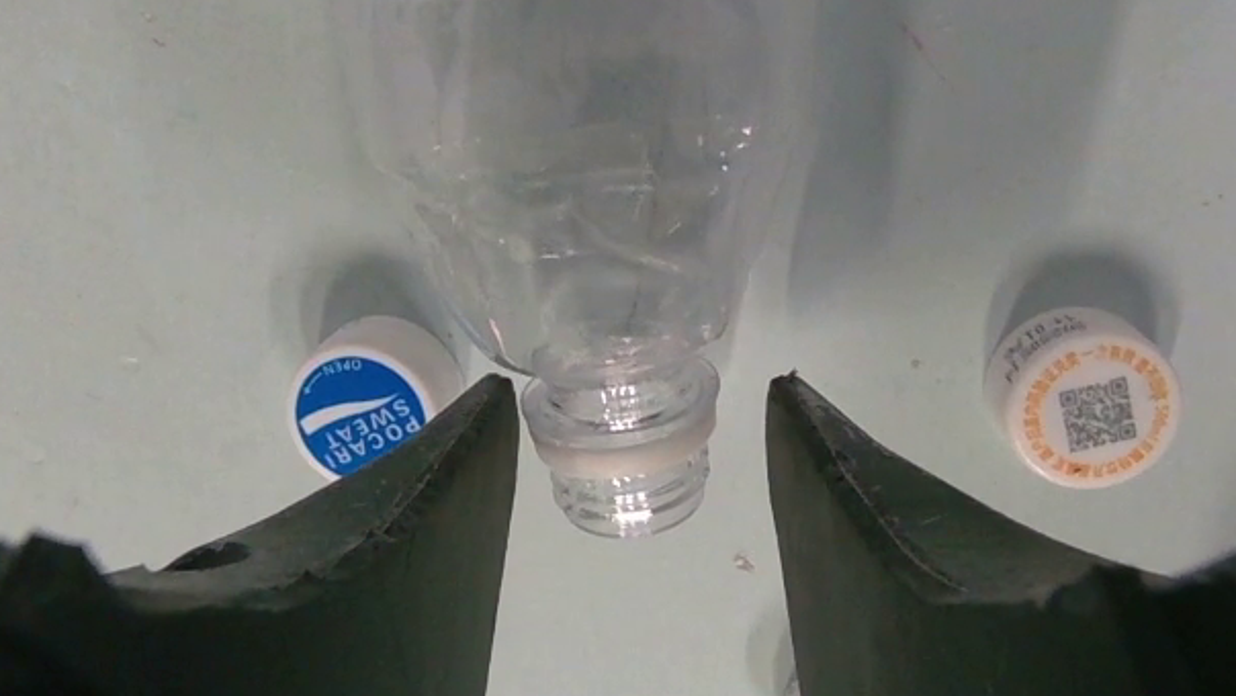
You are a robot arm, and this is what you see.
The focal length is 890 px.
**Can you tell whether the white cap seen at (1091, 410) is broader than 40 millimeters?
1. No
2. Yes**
1. No

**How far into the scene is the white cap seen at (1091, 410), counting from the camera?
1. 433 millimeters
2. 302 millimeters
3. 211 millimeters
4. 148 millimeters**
4. 148 millimeters

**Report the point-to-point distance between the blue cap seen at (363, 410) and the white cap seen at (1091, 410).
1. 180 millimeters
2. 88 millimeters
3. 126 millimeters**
3. 126 millimeters

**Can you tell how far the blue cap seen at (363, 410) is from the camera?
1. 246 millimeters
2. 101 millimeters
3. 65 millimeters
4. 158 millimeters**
4. 158 millimeters

